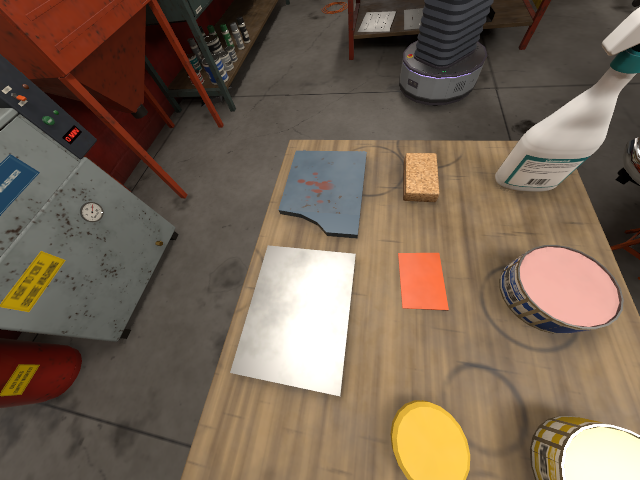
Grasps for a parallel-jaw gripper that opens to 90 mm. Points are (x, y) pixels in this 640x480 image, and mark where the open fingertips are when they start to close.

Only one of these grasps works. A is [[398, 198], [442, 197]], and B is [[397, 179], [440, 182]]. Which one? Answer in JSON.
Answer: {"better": "B", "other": "off_balance"}

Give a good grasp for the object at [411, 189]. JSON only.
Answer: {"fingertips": [[398, 180], [440, 180]]}

